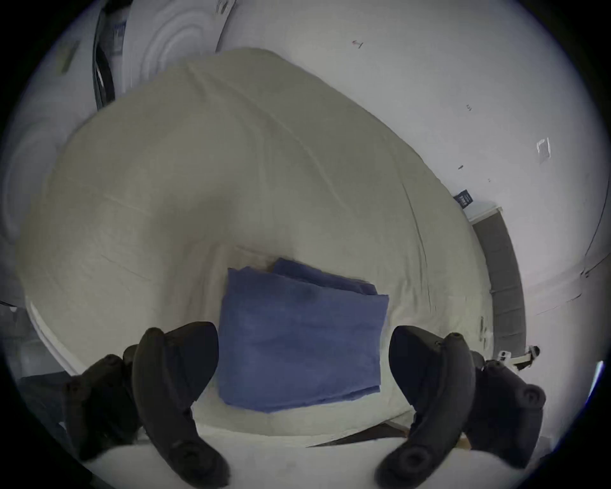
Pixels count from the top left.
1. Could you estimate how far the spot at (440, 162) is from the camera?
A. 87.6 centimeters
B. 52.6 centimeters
A. 87.6 centimeters
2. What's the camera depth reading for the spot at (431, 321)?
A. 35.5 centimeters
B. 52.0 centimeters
A. 35.5 centimeters
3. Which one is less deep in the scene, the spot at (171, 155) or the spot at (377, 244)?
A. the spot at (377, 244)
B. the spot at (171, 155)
B. the spot at (171, 155)
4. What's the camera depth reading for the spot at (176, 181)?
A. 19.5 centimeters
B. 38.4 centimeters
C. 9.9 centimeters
A. 19.5 centimeters
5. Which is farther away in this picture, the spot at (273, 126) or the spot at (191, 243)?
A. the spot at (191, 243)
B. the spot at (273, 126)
B. the spot at (273, 126)
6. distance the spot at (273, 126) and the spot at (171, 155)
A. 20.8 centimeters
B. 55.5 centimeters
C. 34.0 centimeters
A. 20.8 centimeters
